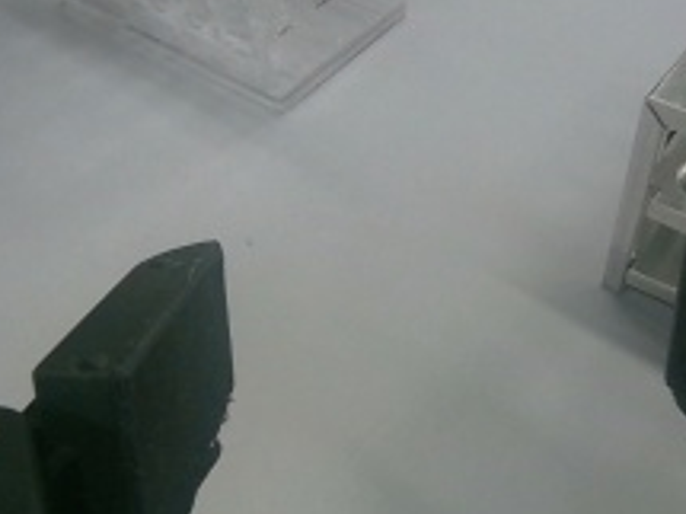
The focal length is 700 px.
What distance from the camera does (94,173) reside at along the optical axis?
27.4 cm

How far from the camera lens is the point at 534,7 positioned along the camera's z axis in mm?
305

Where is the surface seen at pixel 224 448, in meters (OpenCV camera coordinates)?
(-0.032, 0.054, 0.194)

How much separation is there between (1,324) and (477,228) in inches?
6.24

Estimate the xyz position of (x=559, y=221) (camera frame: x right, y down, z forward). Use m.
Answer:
(0.073, -0.012, 0.228)

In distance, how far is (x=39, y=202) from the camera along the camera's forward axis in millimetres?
268

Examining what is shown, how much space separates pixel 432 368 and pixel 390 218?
6.1cm

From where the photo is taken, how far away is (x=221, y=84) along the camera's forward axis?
30.0 centimetres

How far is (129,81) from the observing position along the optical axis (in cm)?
30.9

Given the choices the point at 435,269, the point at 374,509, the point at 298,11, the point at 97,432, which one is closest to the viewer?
the point at 97,432

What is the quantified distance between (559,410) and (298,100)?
16.3 cm

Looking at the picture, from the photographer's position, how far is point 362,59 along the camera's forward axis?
0.977 ft

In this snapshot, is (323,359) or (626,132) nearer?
(323,359)

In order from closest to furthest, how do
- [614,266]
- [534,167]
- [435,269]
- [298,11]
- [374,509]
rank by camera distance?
[374,509]
[614,266]
[435,269]
[534,167]
[298,11]

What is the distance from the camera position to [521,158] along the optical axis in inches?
9.80

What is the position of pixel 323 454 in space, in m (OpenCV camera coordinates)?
(-0.005, 0.054, 0.188)

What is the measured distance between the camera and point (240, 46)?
280 millimetres

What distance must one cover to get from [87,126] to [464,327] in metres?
0.180

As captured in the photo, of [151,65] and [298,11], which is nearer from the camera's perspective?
[298,11]

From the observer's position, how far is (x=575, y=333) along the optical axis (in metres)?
0.201

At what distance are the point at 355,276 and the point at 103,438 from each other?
15.8cm

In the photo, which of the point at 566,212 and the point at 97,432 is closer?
the point at 97,432

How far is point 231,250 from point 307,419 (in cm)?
7.1
